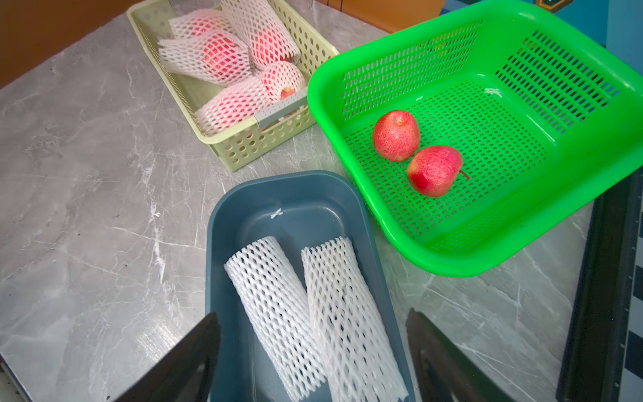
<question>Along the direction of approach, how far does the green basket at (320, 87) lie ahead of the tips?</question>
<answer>23.1cm.</answer>
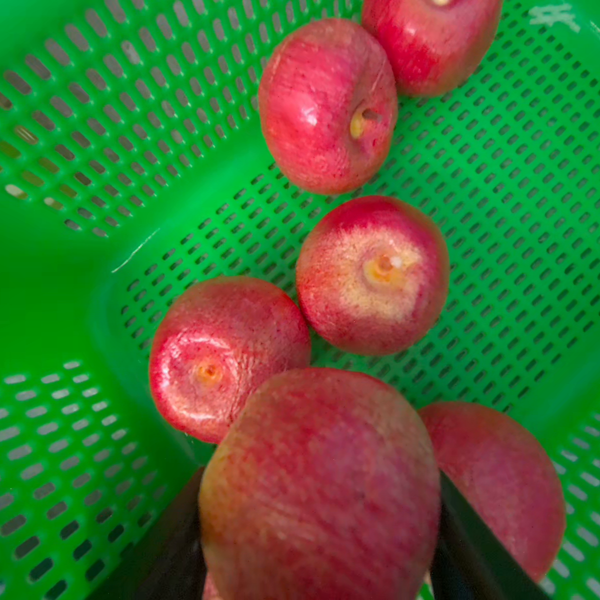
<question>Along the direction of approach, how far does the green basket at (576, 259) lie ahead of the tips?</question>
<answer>10.2cm.</answer>
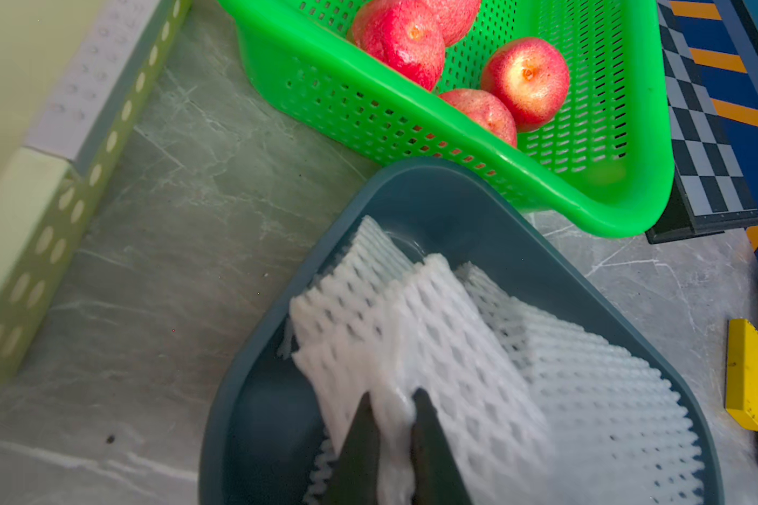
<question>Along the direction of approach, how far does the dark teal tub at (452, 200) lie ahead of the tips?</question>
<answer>10.4cm.</answer>
